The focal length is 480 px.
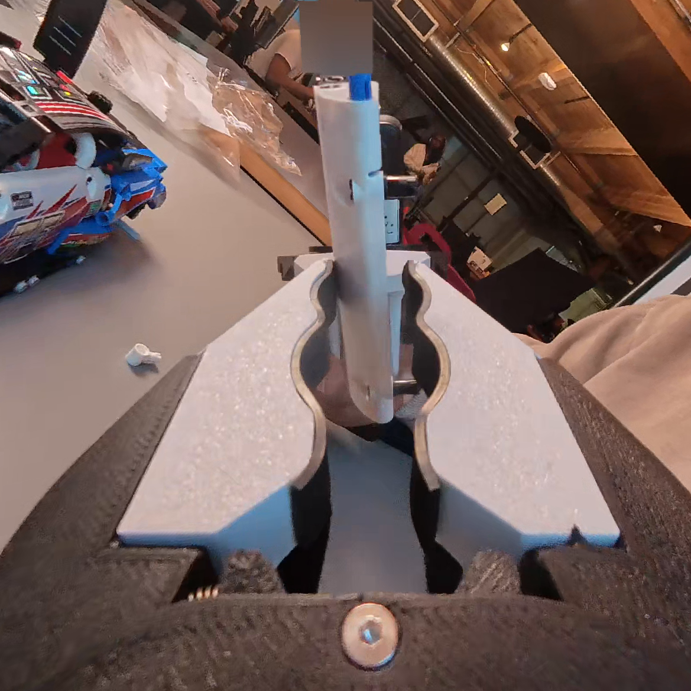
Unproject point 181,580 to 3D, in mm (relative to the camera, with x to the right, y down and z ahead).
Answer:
(-20, 28, 62)

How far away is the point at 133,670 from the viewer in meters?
0.05

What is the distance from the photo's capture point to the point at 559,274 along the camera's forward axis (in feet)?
4.41

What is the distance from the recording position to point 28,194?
19.0cm

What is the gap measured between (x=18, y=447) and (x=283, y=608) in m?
0.15

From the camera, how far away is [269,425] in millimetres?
82

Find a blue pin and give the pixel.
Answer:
(360, 86)

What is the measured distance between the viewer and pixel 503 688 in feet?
0.16

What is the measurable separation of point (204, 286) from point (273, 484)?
0.980 ft

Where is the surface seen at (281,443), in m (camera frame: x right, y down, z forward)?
(-0.010, 0.015, 0.079)

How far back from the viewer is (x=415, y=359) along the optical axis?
106 mm

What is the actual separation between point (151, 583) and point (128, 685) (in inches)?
0.51

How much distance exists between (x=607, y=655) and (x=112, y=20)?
654 millimetres

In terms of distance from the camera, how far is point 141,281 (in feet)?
0.96

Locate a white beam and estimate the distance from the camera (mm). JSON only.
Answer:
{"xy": [358, 252], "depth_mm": 130}

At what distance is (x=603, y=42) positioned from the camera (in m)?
3.52
